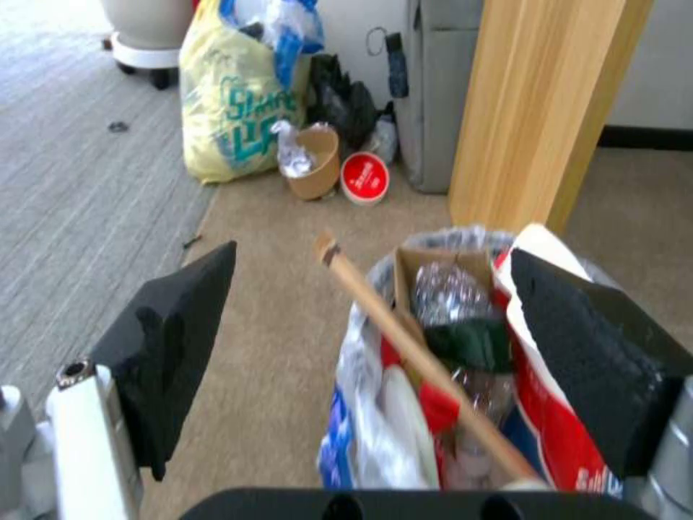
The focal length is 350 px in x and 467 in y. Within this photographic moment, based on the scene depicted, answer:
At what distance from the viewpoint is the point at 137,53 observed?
1.13 m

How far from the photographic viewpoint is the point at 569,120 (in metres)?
0.38

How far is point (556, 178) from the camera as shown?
15.75 inches

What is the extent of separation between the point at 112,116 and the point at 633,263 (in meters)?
1.37

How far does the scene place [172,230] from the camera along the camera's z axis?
737 mm

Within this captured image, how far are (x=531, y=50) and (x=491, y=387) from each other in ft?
1.12

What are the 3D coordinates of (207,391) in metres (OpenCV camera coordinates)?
(-0.203, 0.143, 0.515)

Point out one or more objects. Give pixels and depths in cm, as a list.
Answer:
- wooden stick (404,339): 25.7 cm
- bin (361,404): 22.5 cm

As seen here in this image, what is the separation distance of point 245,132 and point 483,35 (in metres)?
0.50

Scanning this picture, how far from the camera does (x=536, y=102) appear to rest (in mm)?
436

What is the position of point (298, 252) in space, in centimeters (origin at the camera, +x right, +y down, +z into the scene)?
(-9.6, -1.3, 70.8)

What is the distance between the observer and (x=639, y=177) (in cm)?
94.3

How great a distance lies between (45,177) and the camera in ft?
2.74

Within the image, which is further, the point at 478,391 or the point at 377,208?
the point at 377,208

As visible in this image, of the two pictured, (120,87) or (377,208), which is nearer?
(377,208)

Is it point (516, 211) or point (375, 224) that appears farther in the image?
point (375, 224)

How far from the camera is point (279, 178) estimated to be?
0.87 metres

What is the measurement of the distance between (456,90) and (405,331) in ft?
2.03
